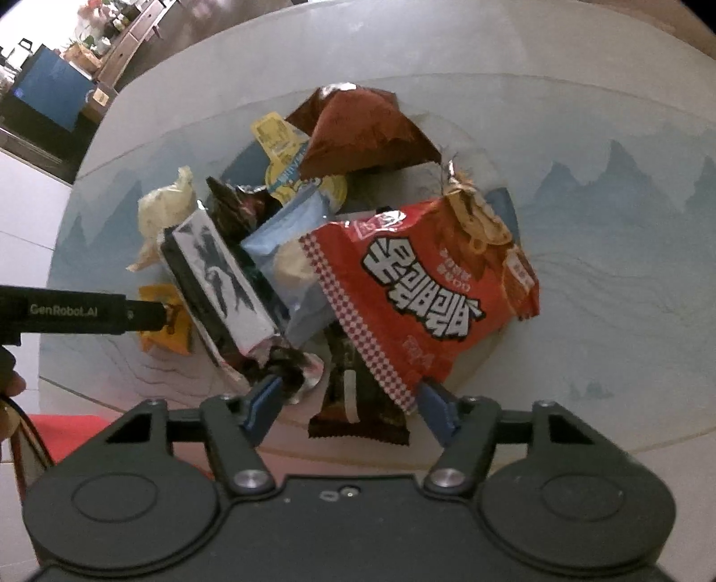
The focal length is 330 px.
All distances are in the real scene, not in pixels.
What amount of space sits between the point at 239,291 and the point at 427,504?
17.0 centimetres

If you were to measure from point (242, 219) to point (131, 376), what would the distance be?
0.18 meters

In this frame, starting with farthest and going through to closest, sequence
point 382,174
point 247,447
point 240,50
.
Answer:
1. point 240,50
2. point 382,174
3. point 247,447

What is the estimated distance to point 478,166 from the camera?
0.639 feet

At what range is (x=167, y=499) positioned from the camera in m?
0.04

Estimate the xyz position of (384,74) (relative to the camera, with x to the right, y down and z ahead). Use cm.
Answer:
(2.5, -18.9, 22.6)

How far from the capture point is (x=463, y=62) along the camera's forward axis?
210 mm

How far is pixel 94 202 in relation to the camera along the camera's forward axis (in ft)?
1.00

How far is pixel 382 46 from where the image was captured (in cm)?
23.2

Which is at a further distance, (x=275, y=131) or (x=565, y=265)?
(x=275, y=131)

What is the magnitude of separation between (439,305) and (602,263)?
120mm

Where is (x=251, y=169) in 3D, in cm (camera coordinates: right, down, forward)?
(-8.1, -10.7, 23.9)

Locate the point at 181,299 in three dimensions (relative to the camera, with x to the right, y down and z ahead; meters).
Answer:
(-0.113, -0.003, 0.197)

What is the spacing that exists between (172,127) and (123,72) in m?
2.49

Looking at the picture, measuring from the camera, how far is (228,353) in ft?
0.64

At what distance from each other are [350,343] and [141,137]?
356mm

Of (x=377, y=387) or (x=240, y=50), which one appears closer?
(x=377, y=387)

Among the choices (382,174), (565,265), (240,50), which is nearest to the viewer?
(565,265)

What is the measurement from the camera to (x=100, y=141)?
332 mm

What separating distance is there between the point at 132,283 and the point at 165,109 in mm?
215

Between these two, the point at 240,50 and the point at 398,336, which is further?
the point at 240,50

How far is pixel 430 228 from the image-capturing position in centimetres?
15.1

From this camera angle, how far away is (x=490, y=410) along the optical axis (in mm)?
87
